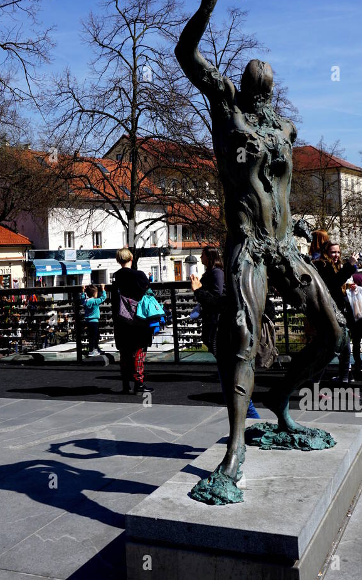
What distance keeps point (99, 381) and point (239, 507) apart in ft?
22.4

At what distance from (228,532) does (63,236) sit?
55.1 metres

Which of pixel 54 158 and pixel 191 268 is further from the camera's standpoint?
pixel 191 268

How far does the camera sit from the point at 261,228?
14.1 feet

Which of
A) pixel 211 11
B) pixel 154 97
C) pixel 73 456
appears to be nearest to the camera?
pixel 211 11

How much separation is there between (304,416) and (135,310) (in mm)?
2616

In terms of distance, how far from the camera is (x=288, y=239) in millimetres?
4459

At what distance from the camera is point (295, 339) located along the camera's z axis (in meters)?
14.2

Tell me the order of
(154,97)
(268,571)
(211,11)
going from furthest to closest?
(154,97) → (211,11) → (268,571)

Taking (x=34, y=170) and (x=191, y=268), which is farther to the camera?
(x=191, y=268)

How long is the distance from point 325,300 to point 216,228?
711 inches

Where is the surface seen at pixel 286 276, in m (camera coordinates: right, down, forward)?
(0.66, -0.09, 4.37)

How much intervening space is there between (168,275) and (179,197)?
4208 cm

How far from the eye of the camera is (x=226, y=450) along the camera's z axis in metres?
4.40

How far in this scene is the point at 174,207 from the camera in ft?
77.5

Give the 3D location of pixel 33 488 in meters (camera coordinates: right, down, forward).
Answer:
(-1.09, 1.47, 5.09)

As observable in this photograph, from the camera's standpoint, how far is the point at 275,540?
10.3 feet

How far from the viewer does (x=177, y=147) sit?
845 inches

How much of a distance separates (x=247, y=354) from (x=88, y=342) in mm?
9360

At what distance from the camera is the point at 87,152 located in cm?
2147

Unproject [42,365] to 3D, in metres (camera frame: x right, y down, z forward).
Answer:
(-2.47, 1.35, 12.18)

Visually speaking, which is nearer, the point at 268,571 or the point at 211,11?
the point at 268,571

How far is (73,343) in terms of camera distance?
14081mm
